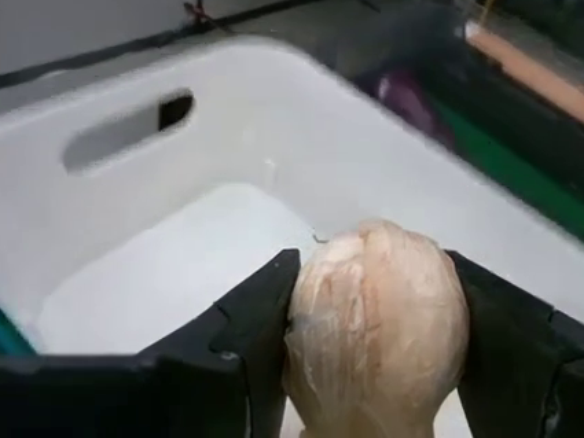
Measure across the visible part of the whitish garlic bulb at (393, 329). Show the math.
Real span ≈ 3.3 cm
Edge pixels: (290, 329), (469, 329)
Apparent span = 469 - 290 = 179 px
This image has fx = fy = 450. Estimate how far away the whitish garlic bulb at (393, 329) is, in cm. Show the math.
Depth = focal length · real span / apparent span = 450 · 3.3 / 179 = 8.3 cm
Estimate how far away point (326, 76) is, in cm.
18.3
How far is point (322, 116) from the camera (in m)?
0.190
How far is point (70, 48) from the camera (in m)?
1.558
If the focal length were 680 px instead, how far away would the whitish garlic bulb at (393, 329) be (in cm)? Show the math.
Depth = focal length · real span / apparent span = 680 · 3.3 / 179 = 12.5 cm
